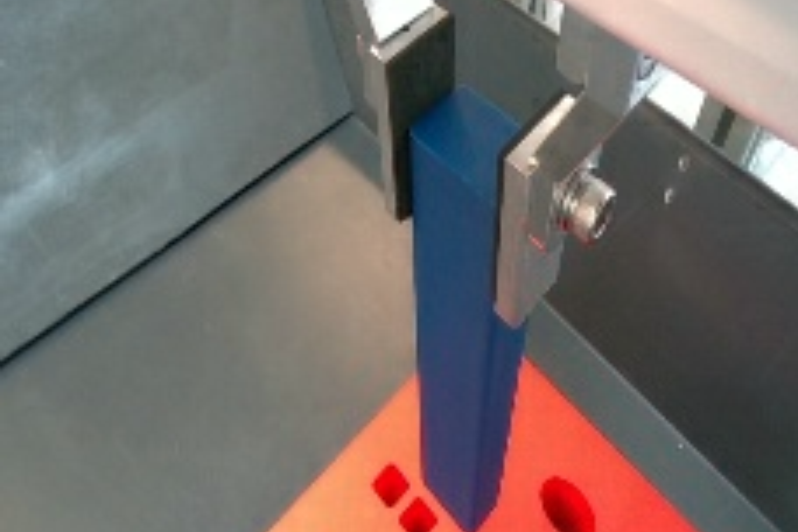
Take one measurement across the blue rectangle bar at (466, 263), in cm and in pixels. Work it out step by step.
Actual size ~ 15.6 cm
Opposite edges: (461, 89), (476, 526)
Size in the image = sqrt((476 - 461)**2 + (526 - 89)**2) = 437 px
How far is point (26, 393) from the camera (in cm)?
42.0
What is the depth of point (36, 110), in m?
0.438
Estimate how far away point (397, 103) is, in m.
0.132
